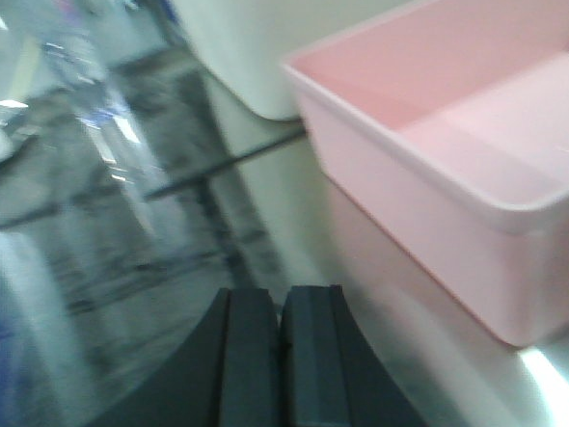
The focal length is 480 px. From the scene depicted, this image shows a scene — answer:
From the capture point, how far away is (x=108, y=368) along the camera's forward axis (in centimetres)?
29.9

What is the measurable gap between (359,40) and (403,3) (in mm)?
124

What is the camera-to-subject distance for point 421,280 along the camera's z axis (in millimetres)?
295

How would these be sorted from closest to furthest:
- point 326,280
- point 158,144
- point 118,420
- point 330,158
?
point 118,420 → point 326,280 → point 330,158 → point 158,144

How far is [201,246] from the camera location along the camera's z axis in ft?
1.225

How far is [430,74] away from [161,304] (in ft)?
0.952

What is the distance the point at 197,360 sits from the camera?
0.282 feet

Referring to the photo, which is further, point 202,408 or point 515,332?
point 515,332

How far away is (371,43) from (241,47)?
134mm

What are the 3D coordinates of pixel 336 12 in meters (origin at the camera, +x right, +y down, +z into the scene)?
(0.048, -0.188, 0.439)

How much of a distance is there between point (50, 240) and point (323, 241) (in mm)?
256

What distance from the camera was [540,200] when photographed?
0.178 metres

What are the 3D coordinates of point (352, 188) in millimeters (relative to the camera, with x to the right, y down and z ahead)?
(52, -19, 360)

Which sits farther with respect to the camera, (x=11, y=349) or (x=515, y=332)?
(x=11, y=349)

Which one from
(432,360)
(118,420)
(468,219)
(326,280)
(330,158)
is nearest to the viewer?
(118,420)

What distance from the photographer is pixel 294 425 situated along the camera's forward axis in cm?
7.4

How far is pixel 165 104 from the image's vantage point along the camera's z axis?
627mm

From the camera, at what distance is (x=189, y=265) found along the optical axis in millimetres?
359

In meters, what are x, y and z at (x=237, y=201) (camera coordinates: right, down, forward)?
(-0.040, -0.010, 0.409)

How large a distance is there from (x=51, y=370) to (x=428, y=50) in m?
0.372

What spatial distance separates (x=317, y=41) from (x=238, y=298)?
1.277 feet

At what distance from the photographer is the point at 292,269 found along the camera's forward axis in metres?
0.328

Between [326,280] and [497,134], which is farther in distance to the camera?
[497,134]
